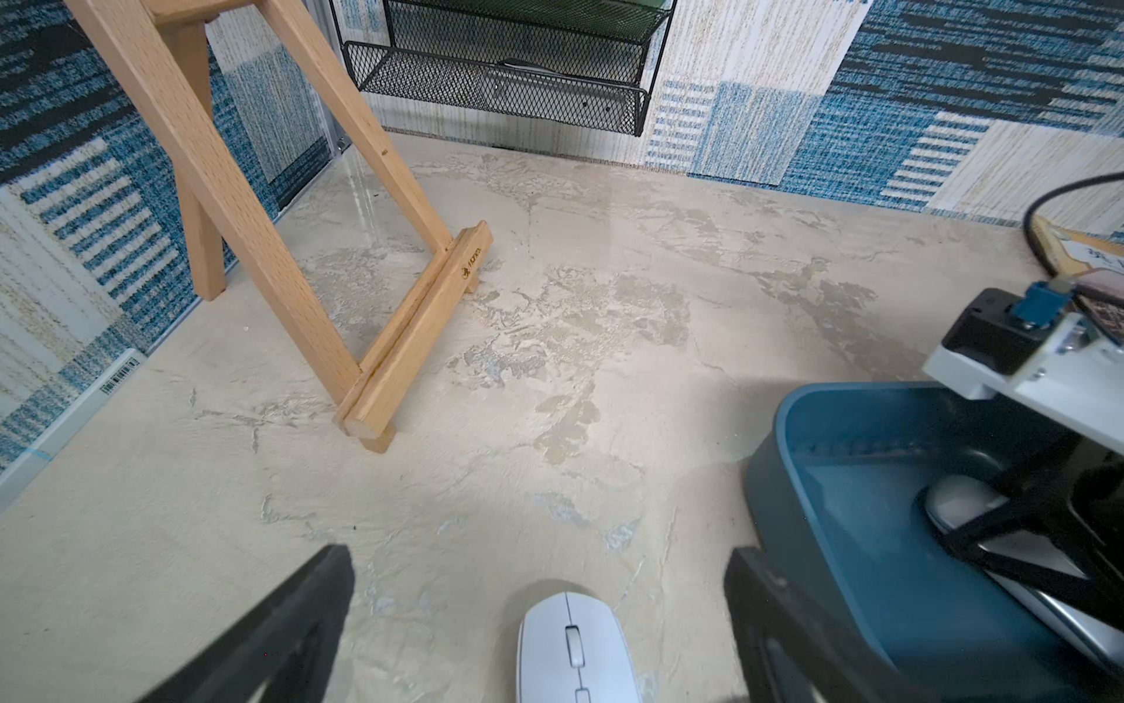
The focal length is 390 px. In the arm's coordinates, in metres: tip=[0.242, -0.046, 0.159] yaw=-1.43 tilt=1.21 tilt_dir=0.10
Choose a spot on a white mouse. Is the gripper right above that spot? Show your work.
White mouse: at (576, 646)
Going straight down, the gripper lands at: (517, 642)
Error right in the image: about 0.028 m
Error up in the image: about -0.002 m
Image right, in the arm's axes = (cos(yaw), sin(yaw)) = (cos(-1.43), sin(-1.43)) = (0.140, -0.990)
Image up, in the arm's axes = (-sin(yaw), cos(yaw)) = (0.990, 0.140)
Move = error right * image right + error up * image up = 0.028 * (0.140, -0.990) + (-0.002) * (0.990, 0.140) = (0.002, -0.028) m
Target = tip + move = (0.242, -0.046) + (0.002, -0.028) = (0.244, -0.074) m
Distance to move = sqrt(0.002^2 + (-0.028)^2) = 0.028 m
Lined up (within 0.02 m)? 0.028 >= 0.02, so no
